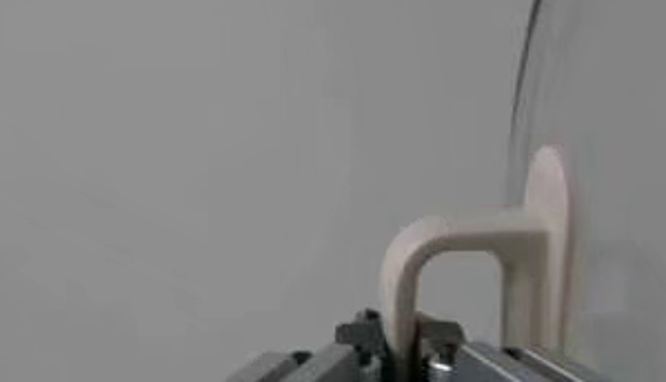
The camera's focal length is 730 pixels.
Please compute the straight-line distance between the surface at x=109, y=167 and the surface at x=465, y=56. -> About 29.9 cm.
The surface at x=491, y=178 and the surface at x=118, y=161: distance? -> About 30.0 cm.
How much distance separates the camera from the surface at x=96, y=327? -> About 64.9 cm.
